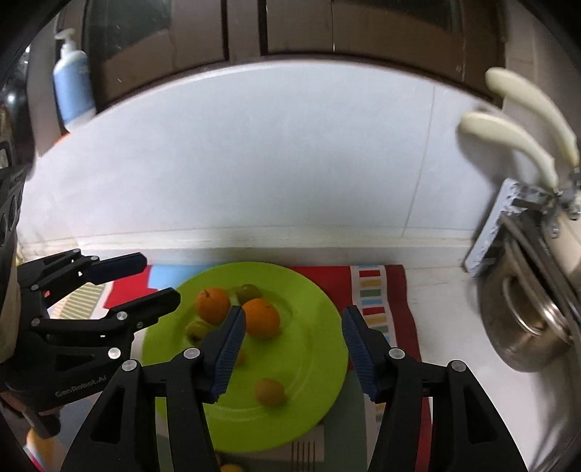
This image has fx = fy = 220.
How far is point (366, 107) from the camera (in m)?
0.17
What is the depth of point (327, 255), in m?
0.28
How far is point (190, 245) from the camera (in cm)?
28.1
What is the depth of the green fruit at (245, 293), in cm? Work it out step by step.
True span ≈ 2.7 cm
Endpoints: (236, 297), (258, 289)
Span in pixels = √((258 − 236)² + (297 − 289)²) = 23 px
Depth = focal length × true span / span in pixels = 220 × 2.7 / 23 = 25.8 cm
